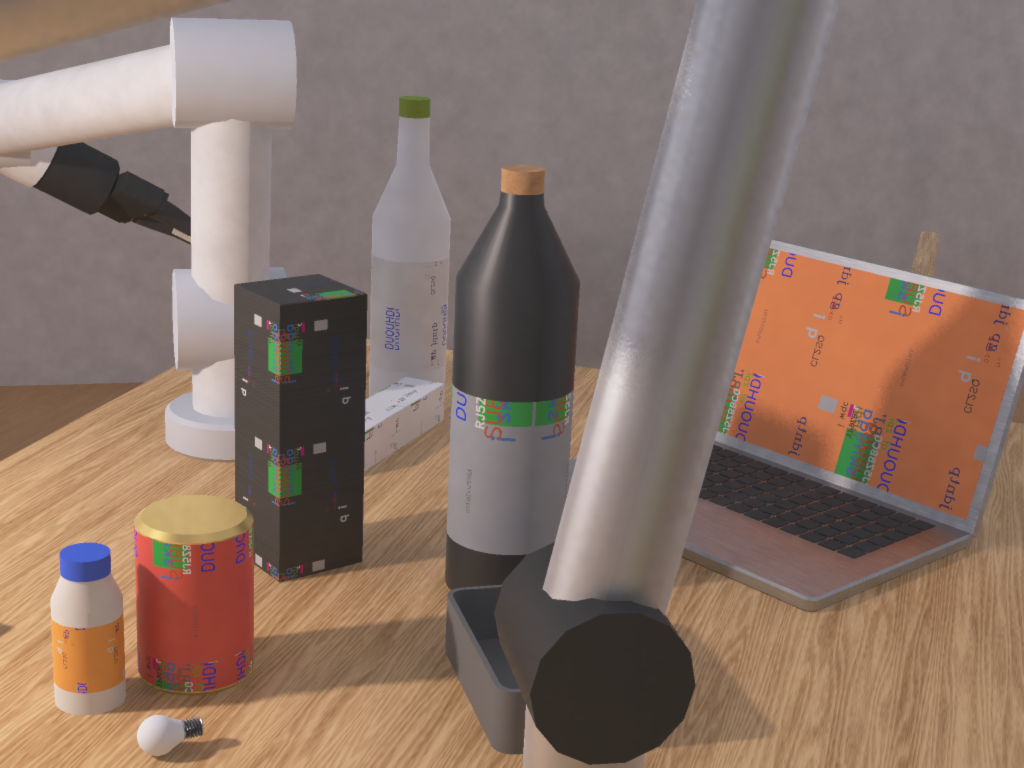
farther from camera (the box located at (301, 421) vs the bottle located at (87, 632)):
the box
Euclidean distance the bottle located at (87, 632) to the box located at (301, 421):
25 cm
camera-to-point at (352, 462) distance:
118 cm
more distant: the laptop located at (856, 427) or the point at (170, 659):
the laptop located at (856, 427)
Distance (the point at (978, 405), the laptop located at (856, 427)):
12 cm
